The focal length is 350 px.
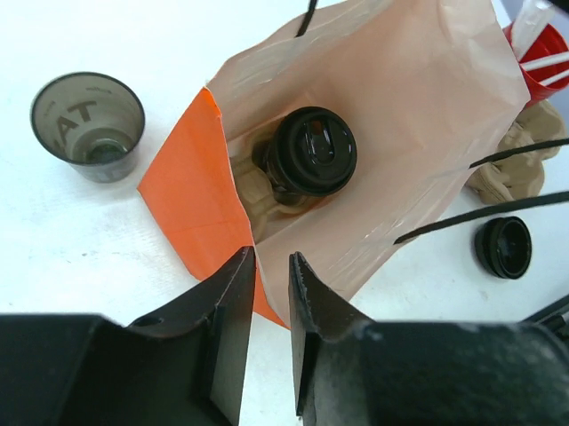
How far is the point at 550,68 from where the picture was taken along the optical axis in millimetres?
448

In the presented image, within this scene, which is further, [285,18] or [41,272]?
[285,18]

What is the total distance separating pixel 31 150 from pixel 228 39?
0.274 metres

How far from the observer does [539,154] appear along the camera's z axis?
1.687 ft

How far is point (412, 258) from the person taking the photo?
0.475 meters

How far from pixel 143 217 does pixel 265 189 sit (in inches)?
5.38

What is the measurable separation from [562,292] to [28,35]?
2.665ft

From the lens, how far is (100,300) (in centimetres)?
34.8

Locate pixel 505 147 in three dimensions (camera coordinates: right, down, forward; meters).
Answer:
(0.331, -0.103, 0.514)

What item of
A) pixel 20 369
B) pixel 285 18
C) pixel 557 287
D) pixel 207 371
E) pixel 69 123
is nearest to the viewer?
pixel 20 369

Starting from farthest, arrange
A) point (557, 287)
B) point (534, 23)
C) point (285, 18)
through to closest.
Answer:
point (557, 287) > point (285, 18) > point (534, 23)

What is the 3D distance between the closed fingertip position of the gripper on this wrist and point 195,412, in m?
0.084

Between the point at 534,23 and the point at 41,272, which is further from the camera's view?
the point at 534,23

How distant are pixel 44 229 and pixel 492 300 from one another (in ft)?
1.886

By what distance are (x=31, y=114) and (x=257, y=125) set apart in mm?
207

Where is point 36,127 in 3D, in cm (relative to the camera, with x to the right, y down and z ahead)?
(-20.1, -7.4, 28.3)

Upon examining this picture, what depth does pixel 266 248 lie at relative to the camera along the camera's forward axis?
15.23 inches

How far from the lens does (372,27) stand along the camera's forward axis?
0.286 metres

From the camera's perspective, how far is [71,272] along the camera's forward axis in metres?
0.347

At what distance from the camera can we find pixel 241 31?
0.475 m

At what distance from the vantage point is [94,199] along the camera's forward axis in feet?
1.210

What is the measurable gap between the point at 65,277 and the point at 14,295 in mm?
44

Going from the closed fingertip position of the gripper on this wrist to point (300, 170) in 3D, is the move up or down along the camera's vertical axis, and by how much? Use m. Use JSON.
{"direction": "up", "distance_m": 0.059}

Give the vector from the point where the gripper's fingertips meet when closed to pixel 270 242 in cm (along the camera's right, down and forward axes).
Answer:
(-0.8, 1.2, 24.2)

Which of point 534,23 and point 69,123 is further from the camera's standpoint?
point 534,23

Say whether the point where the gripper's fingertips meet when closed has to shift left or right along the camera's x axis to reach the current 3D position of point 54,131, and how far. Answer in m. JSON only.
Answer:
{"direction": "left", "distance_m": 0.192}

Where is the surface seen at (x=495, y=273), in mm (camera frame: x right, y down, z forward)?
(301, 80, 488)
